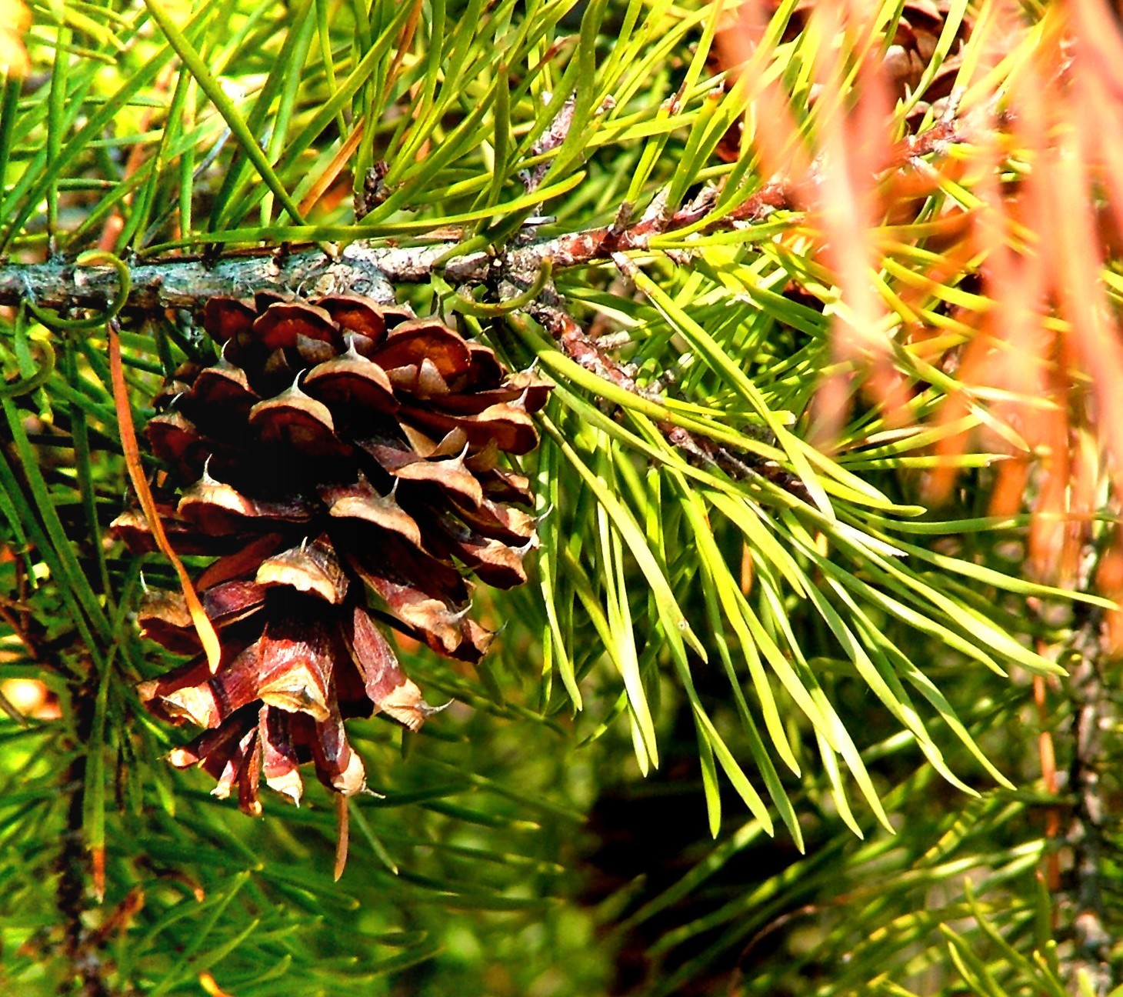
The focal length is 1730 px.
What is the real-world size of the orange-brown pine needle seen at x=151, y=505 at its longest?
3.5 centimetres.
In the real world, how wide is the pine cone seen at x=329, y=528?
3.9 centimetres.
